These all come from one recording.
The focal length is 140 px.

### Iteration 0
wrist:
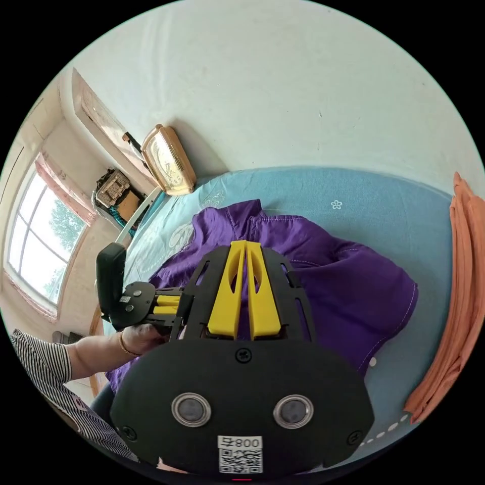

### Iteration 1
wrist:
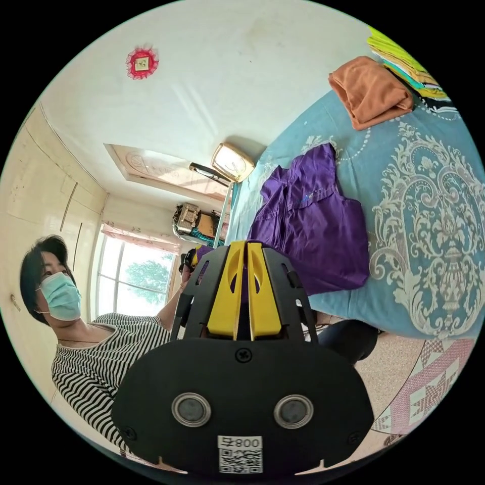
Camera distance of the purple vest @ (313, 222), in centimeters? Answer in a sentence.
It's about 48.4 cm away.
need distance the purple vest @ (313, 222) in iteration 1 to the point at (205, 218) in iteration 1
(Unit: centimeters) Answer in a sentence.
I'd say 295.1 cm.
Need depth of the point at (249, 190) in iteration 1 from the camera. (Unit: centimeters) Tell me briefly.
About 123.5 cm.
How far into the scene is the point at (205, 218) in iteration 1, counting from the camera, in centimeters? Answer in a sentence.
It's 314.8 cm away.
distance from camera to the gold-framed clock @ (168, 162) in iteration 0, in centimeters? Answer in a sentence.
The camera is 59.8 cm from the gold-framed clock @ (168, 162) in iteration 0.
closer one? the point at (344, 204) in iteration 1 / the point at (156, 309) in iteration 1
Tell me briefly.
the point at (344, 204) in iteration 1
